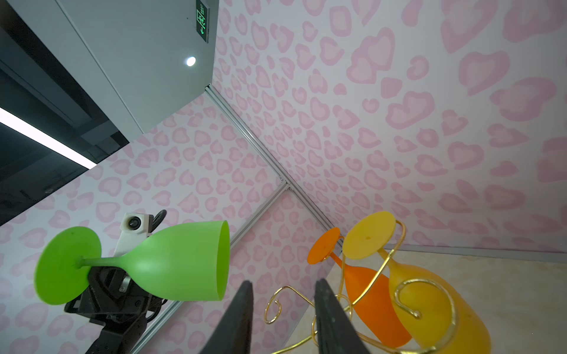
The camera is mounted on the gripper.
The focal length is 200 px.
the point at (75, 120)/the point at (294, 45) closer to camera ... the point at (294, 45)
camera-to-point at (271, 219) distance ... 90.9 centimetres
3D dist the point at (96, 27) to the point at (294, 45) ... 176.6 centimetres
